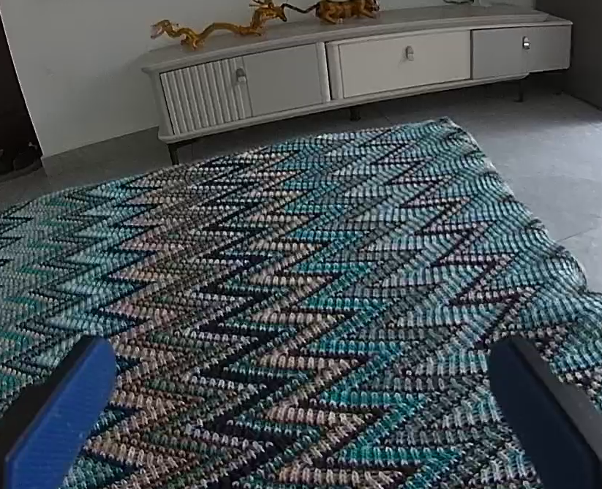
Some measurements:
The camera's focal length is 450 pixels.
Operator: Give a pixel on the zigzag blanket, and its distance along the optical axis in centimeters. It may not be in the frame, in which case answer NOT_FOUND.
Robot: (x=280, y=335), 29.2 cm
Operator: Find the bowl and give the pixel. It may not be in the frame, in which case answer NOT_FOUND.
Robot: NOT_FOUND
